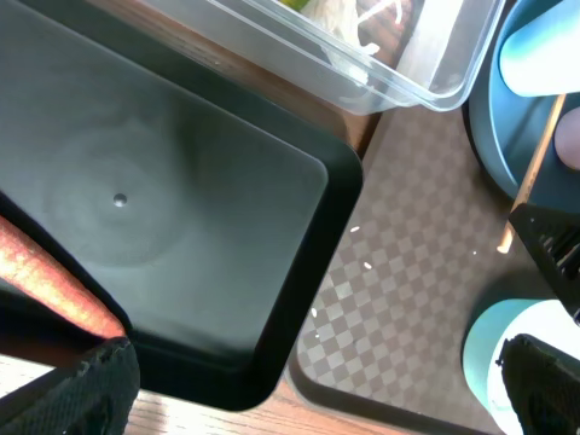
Query: Under 3 in from my fingertips to the black tray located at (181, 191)? Write 1 for yes and 0 for no.
Result: 0
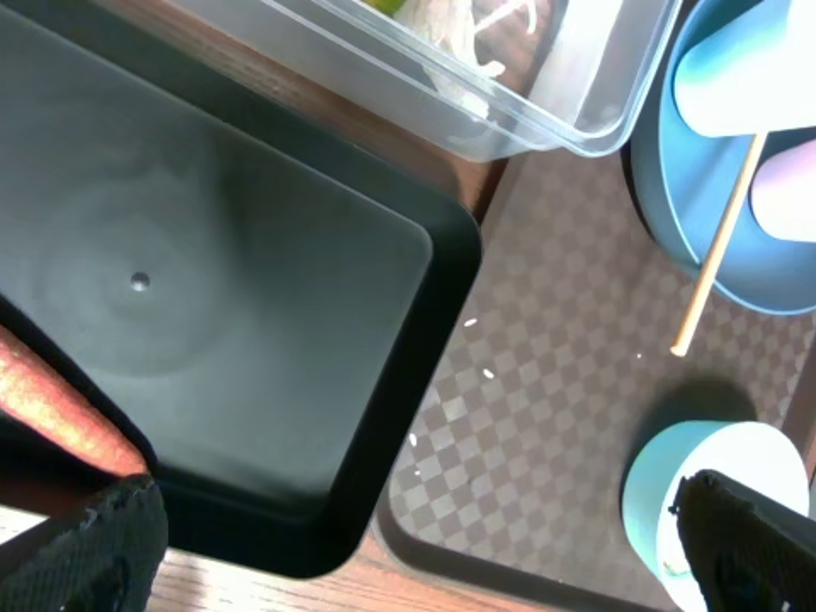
Query: Under 4.2 in from my fingertips to the black tray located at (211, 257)? Write 1 for yes and 0 for no.
Result: 0
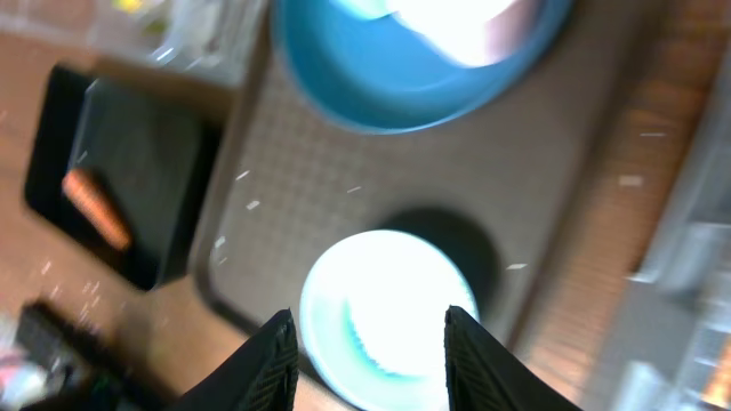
Query: Under 6 in from my fingertips to the blue plate located at (382, 85)? Write 1 for yes and 0 for no.
Result: 0
